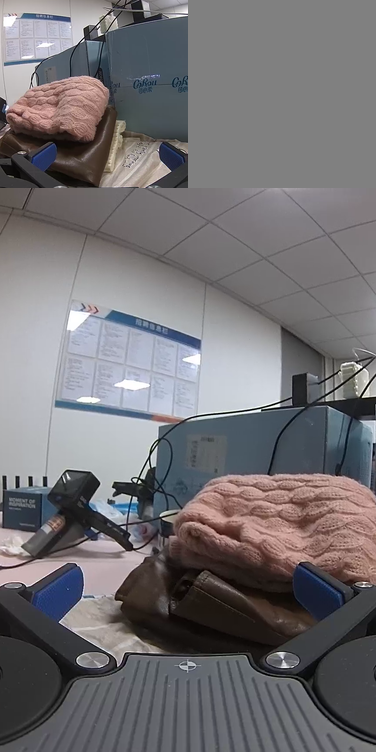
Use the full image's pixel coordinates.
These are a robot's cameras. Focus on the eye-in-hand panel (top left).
(1) Tell me: the blue-framed notice board @ (37, 38) or the spot at pixel (171, 121), which is nearer the camera?
Solution: the spot at pixel (171, 121)
(2) Which is closest to the camera between the spot at pixel (50, 12) and the printed white cloth @ (140, 155)?
Solution: the printed white cloth @ (140, 155)
(3) Is the spot at pixel (72, 8) set back farther from the camera than the spot at pixel (124, 17)? True or false?
Solution: false
(4) Find the distance between the spot at pixel (142, 28) and the printed white cloth @ (140, 155).
Solution: 25.8cm
(5) Looking at this photo, what's the depth of the spot at pixel (130, 56)?
Solution: 34.0cm
